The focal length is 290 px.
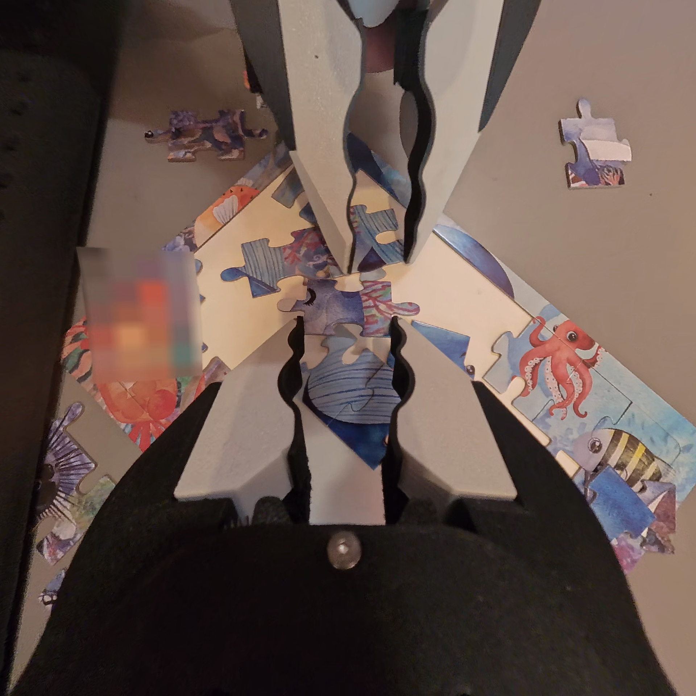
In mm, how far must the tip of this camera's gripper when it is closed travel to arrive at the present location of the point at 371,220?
68

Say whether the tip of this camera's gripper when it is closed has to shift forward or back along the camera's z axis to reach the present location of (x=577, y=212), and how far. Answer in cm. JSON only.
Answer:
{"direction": "forward", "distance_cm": 2.6}

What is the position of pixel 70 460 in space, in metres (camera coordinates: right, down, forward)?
(-0.146, 0.059, 0.154)

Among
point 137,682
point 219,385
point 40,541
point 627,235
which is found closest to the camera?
point 137,682

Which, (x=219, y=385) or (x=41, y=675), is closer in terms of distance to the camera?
(x=41, y=675)

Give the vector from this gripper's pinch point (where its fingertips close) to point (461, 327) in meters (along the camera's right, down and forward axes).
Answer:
(0.065, 0.003, 0.015)

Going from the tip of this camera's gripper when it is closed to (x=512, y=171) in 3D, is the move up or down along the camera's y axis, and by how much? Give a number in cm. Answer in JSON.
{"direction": "up", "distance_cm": 9.5}

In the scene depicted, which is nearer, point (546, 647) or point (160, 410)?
point (546, 647)

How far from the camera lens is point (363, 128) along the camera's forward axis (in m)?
0.185

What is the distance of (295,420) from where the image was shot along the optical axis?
79 millimetres

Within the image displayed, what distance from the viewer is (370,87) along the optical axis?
18.9 cm

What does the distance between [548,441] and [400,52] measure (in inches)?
7.59

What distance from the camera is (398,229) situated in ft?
0.576

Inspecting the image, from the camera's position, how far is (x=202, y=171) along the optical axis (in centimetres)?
17.9

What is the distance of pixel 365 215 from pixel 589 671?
186 mm

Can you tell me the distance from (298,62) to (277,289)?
98 mm

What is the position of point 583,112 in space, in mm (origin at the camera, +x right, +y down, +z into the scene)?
(150, -150, 187)

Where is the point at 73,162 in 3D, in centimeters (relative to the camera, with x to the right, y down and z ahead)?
(-15.6, -10.5, 16.6)

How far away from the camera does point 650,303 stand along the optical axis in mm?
170

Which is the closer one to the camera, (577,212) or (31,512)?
(31,512)

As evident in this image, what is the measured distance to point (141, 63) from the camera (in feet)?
0.620

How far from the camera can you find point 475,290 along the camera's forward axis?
0.559 feet

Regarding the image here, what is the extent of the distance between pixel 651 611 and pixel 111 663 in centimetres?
23.2

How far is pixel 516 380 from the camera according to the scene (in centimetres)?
16.3

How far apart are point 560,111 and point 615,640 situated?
26.3 centimetres

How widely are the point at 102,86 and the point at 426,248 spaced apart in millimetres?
223

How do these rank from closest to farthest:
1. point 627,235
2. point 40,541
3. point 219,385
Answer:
1. point 219,385
2. point 40,541
3. point 627,235
